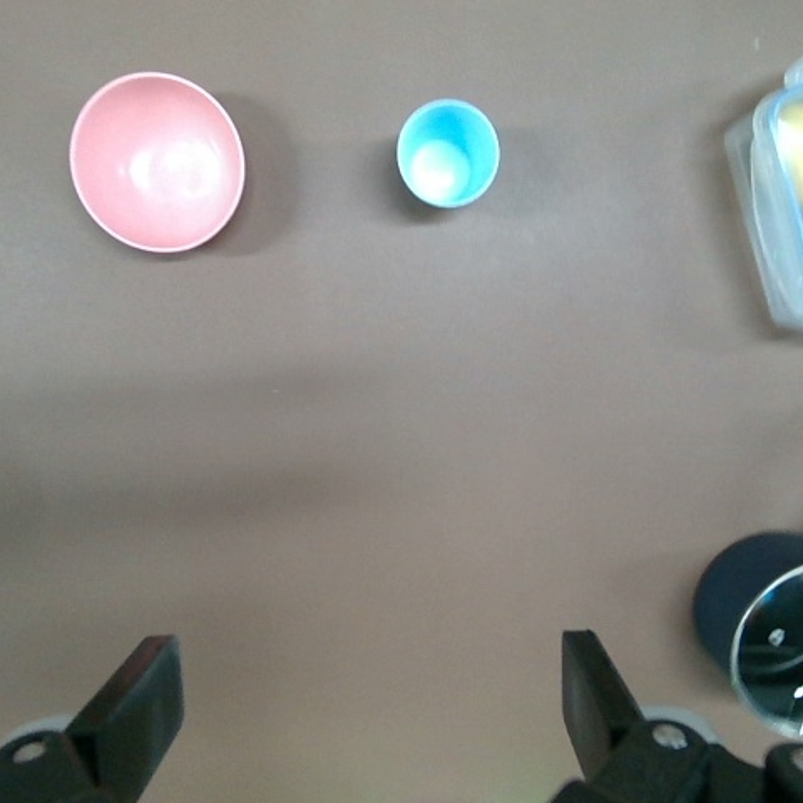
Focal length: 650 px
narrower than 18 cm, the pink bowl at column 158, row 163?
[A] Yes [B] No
[A] Yes
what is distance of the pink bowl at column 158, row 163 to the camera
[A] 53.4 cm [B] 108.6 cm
[A] 53.4 cm
